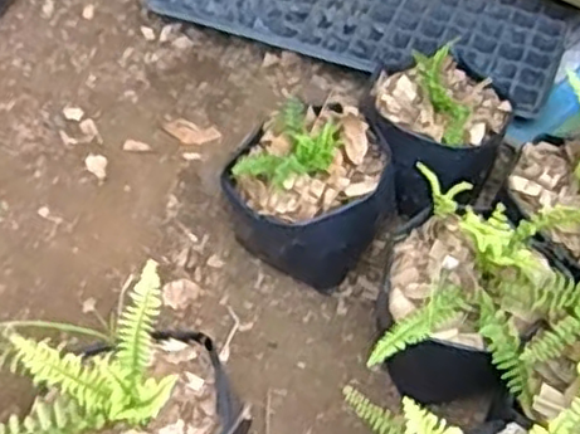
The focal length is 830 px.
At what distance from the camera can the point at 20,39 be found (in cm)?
112.0

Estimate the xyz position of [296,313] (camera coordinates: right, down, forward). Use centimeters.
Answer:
(0.7, 10.0, 85.8)

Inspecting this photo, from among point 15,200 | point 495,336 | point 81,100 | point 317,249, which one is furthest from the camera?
point 81,100

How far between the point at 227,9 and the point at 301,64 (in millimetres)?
130

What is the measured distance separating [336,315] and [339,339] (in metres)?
0.028

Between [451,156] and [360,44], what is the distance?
284mm

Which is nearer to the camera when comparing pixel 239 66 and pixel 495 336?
pixel 495 336

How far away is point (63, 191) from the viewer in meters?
0.945

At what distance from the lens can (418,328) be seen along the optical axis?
0.685 metres

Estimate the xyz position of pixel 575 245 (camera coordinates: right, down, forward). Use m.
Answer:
(0.263, 0.027, 0.762)

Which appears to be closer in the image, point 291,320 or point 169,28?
point 291,320

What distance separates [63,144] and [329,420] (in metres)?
0.465

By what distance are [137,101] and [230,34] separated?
0.164 metres

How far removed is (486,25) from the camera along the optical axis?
1.089m

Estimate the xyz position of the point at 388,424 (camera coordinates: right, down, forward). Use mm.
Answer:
(69, 145, 582)

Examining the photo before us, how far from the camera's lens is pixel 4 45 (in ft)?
3.649

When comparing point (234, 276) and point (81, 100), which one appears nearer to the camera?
point (234, 276)

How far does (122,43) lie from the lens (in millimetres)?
1117

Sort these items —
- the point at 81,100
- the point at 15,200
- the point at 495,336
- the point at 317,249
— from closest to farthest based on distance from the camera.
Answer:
the point at 495,336 → the point at 317,249 → the point at 15,200 → the point at 81,100

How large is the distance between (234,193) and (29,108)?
0.353 meters

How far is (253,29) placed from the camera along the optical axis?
3.595ft

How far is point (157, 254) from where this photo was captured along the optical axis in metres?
0.906

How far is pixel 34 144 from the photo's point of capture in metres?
0.994
